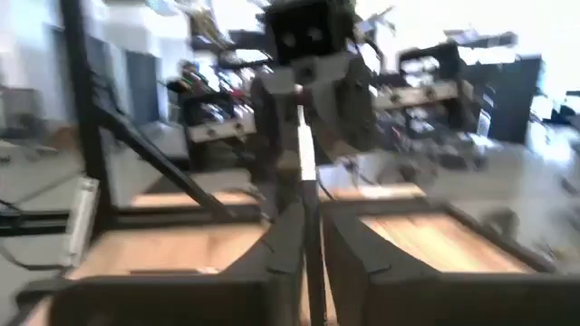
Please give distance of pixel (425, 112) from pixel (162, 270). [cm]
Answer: 42.9
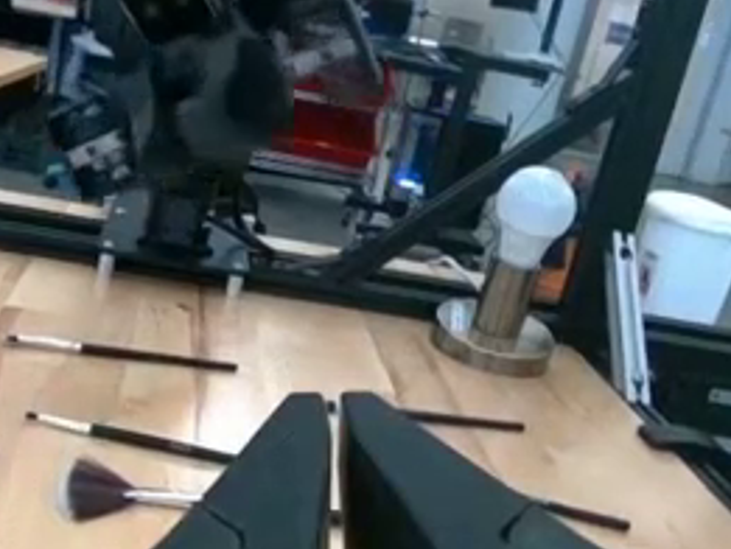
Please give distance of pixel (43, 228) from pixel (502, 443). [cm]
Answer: 41.5
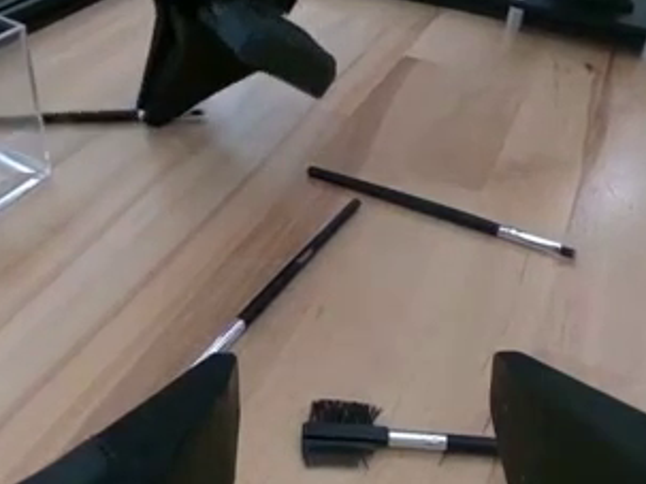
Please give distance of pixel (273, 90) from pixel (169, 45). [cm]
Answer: 8.4
